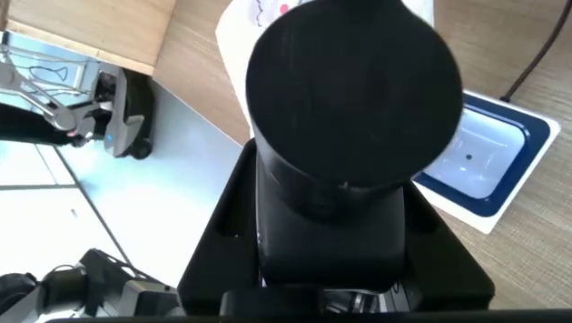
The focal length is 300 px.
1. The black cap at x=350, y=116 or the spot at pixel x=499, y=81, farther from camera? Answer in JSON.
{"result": "spot at pixel x=499, y=81"}
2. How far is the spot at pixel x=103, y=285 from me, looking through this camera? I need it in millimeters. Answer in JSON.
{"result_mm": 587}
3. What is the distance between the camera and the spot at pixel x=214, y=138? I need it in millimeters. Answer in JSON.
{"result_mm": 1491}
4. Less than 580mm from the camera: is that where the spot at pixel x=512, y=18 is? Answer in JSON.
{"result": true}
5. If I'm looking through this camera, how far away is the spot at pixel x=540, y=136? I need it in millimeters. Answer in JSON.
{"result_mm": 227}
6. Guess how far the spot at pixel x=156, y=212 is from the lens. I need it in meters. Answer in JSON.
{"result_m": 1.810}
